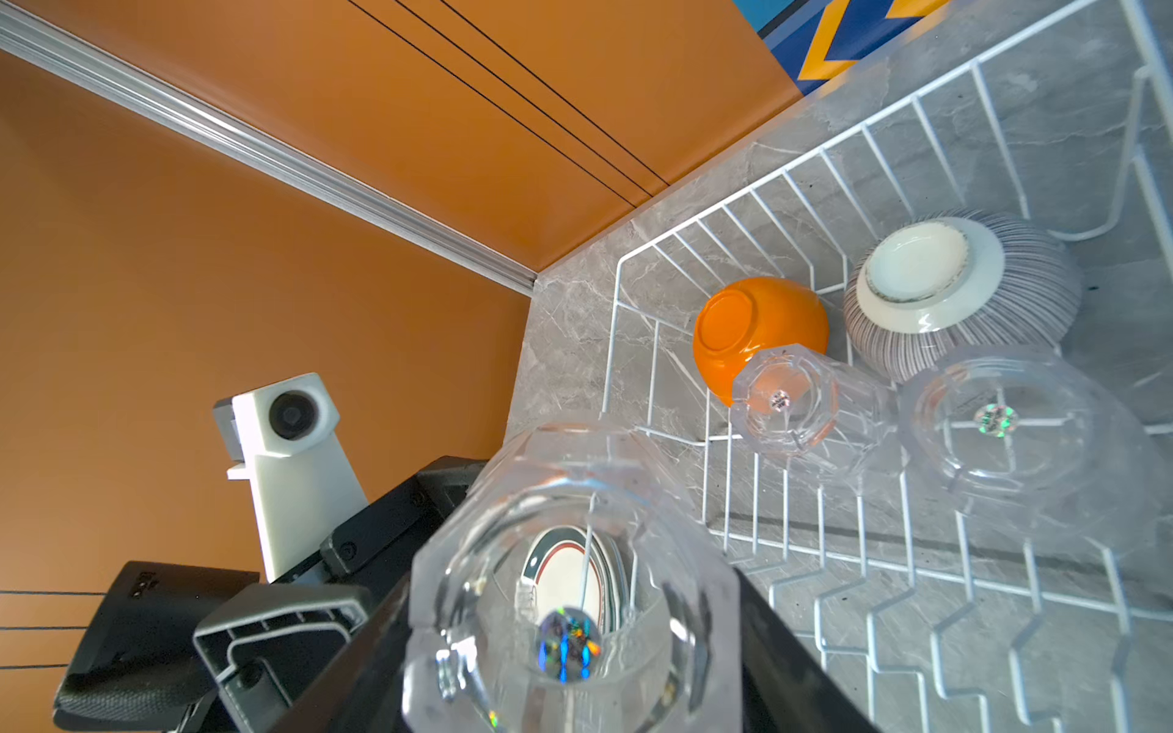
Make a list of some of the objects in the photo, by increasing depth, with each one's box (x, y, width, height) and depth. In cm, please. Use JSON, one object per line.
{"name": "white striped bowl", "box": [844, 209, 239, 174], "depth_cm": 24.5}
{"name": "orange bowl", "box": [693, 277, 136, 129], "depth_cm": 32.5}

